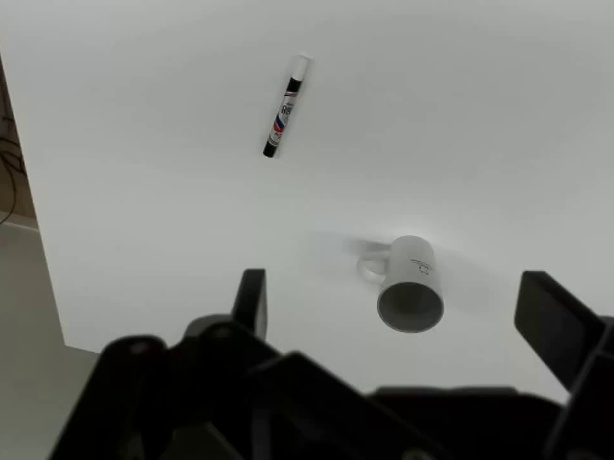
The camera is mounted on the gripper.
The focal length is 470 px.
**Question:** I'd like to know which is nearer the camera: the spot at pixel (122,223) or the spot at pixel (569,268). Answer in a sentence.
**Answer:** The nearer to the camera, of the spot at pixel (122,223) and the spot at pixel (569,268), is the spot at pixel (569,268).

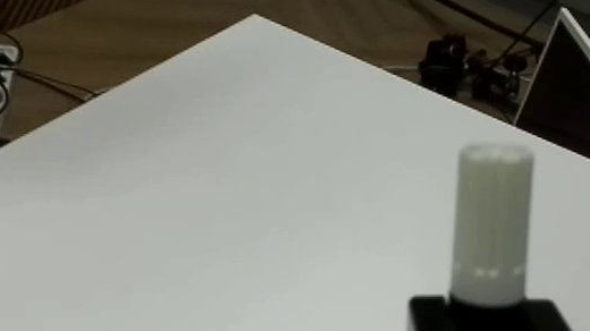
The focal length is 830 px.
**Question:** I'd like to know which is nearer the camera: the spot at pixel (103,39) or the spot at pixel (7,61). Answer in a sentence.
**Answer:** The nearer to the camera, of the spot at pixel (103,39) and the spot at pixel (7,61), is the spot at pixel (7,61).

